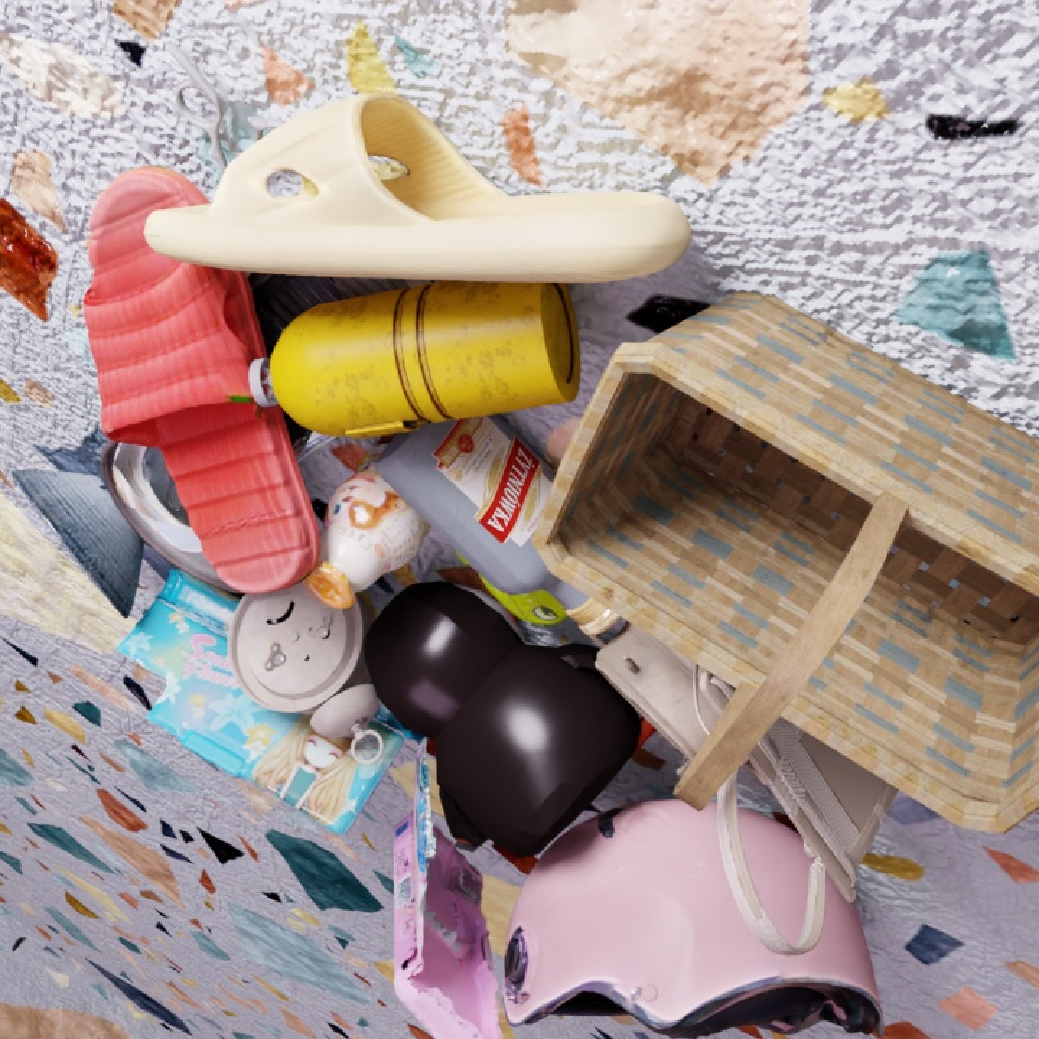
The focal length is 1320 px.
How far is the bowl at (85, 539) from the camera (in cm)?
97.9
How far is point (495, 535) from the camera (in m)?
0.729
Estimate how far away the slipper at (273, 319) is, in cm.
77.5
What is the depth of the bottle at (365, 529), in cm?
80.2
